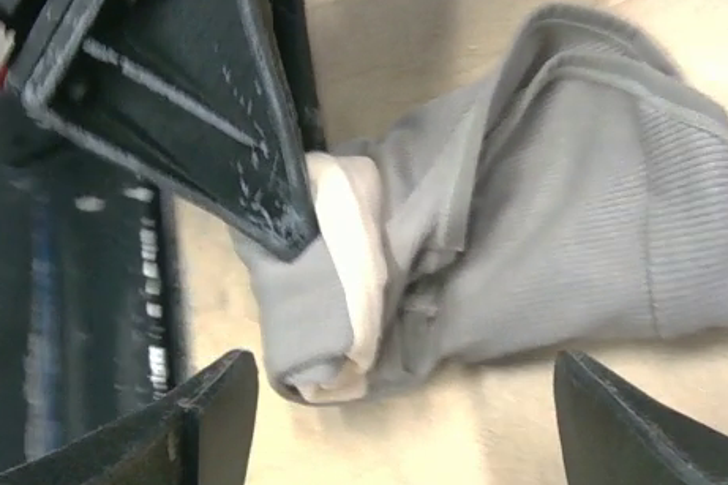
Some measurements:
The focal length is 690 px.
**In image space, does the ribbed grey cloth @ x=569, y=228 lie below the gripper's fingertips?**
no

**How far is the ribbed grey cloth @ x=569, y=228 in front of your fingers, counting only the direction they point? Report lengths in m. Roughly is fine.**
0.05 m

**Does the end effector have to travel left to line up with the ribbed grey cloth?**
no

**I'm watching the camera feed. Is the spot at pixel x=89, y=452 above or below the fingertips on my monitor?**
below

